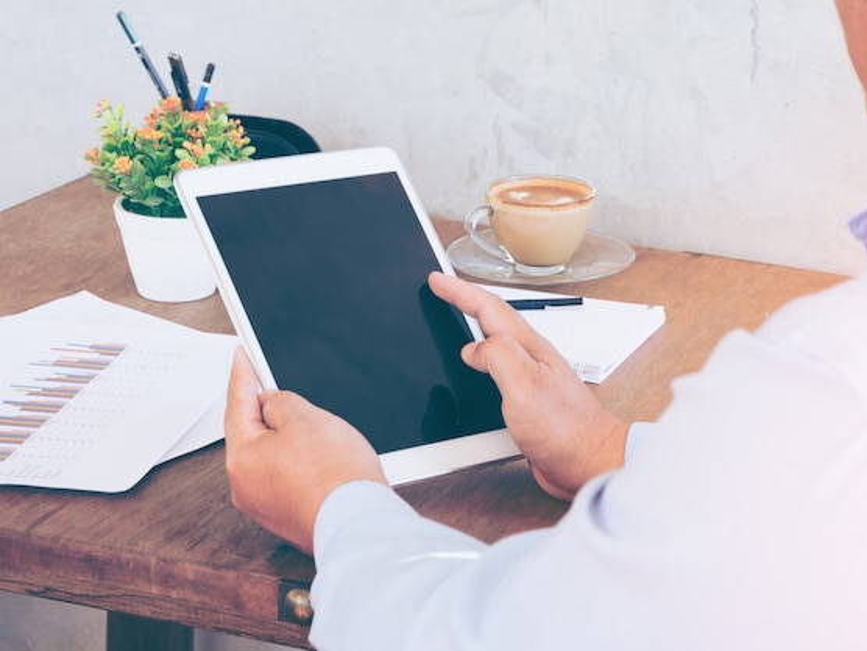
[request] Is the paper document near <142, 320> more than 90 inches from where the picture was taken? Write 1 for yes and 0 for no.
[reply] 0
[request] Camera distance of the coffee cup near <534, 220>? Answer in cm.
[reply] Approximately 156.8 centimetres.
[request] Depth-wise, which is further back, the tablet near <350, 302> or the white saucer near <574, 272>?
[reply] The white saucer is more distant.
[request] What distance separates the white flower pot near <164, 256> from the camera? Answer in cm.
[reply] The depth is 151.6 centimetres.
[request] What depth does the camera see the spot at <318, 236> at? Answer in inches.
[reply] The depth is 52.3 inches.
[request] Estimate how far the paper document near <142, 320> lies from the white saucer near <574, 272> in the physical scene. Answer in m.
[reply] I'd say 0.362 metres.
